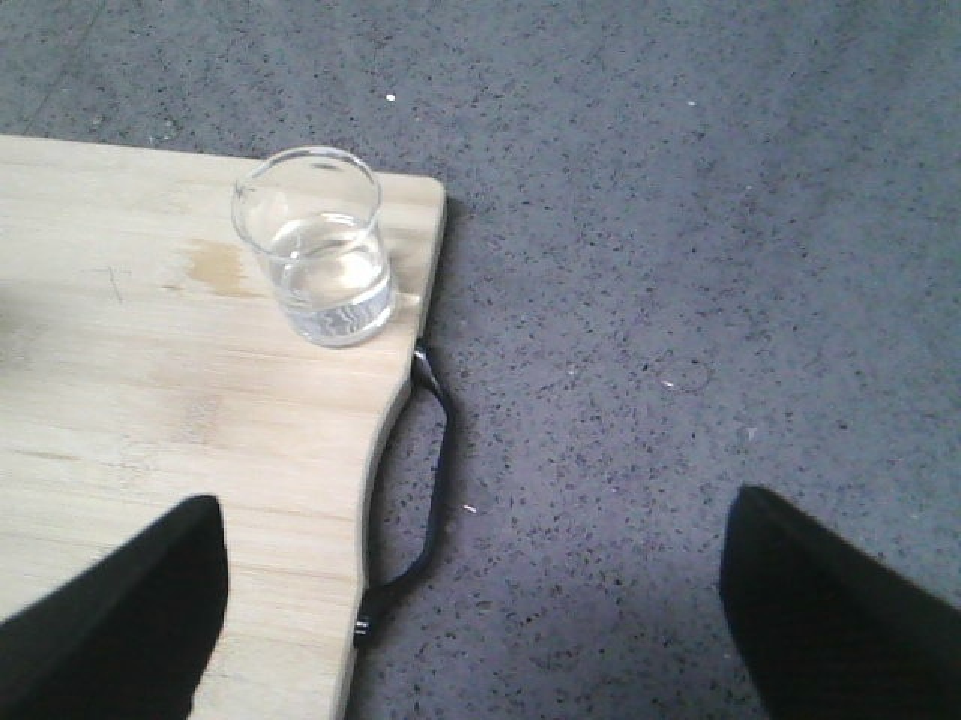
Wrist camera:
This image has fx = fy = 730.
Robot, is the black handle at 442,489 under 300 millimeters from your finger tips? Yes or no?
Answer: yes
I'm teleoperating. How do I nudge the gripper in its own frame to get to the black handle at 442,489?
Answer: 15 millimeters to the left, 70 millimeters down and 130 millimeters forward
